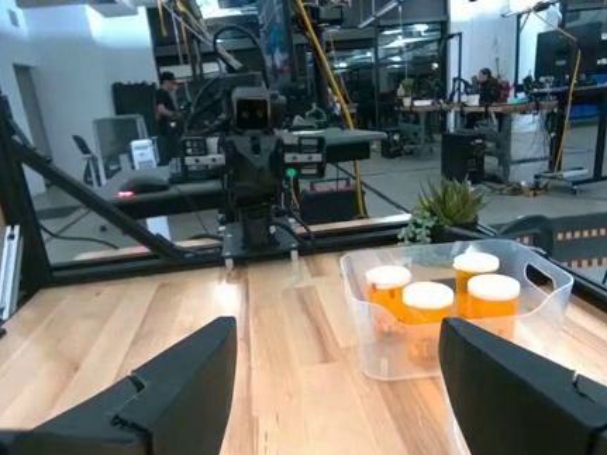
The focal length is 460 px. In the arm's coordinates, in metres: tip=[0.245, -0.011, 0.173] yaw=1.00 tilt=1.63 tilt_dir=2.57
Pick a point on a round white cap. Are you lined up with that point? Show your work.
Round white cap: pixel (390, 276)
Where the gripper would land if lowered straight down: below the image
Gap right in the image ≈ 0.067 m
Gap up in the image ≈ 0.338 m
Image right, in the arm's axes = (cos(yaw), sin(yaw)) = (cos(1.00), sin(1.00)) = (0.540, 0.841)
Image up, in the arm's axes = (-sin(yaw), cos(yaw)) = (-0.841, 0.540)
Move = gap right × image right + gap up × image up = 0.067 × (0.540, 0.841) + 0.338 × (-0.841, 0.540) = (-0.248, 0.239) m
Target = tip + move = (0.245, -0.011) + (-0.248, 0.239) = (-0.003, 0.228) m
Distance to move = √((-0.248)² + 0.239²) = 0.344 m
Lined up (within 0.02 m)? 0.344 ≥ 0.02, so no
